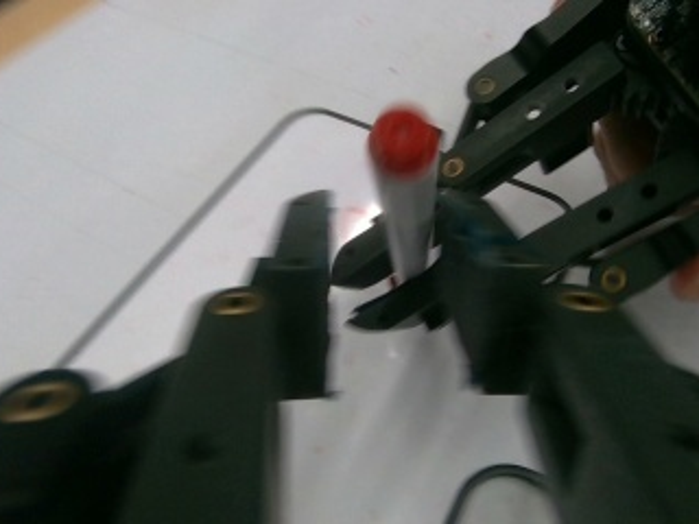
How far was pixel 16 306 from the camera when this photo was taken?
0.697 feet

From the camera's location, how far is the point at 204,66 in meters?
0.30

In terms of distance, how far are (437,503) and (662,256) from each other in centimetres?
10.5

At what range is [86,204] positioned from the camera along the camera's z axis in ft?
0.79

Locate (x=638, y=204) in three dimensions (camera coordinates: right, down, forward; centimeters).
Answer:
(7.0, -1.4, 11.2)

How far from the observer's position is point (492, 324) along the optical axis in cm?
8.4

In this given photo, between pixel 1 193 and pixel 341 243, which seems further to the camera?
pixel 1 193

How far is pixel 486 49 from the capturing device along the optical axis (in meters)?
0.29

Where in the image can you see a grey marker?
(407,208)

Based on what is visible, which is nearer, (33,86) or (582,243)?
(582,243)

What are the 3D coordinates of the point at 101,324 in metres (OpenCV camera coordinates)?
(-0.105, 0.026, 0.203)

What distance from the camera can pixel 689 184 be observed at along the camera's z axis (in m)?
0.11

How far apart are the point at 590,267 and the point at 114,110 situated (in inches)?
10.63

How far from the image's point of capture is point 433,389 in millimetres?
178

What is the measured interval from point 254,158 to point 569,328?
205mm

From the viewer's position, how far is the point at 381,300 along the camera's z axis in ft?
0.46

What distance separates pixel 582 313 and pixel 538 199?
160 mm

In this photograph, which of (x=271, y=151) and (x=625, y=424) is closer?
(x=625, y=424)
